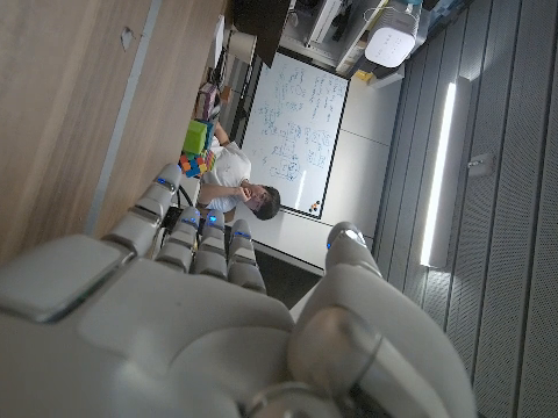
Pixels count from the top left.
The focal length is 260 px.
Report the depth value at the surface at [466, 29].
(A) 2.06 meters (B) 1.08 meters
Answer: (A)
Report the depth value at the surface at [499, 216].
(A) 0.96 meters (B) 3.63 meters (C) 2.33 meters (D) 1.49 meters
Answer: (D)
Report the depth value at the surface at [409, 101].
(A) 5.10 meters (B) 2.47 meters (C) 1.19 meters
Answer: (B)
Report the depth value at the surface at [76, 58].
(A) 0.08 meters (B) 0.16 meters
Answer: (B)
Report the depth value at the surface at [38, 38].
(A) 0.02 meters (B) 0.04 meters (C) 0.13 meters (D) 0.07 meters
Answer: (C)
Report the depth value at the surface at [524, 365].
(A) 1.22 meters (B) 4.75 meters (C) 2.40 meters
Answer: (A)
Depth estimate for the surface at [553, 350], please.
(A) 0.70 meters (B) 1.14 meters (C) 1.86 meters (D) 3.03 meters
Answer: (B)
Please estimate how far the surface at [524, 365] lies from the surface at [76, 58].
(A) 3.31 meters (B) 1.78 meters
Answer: (B)
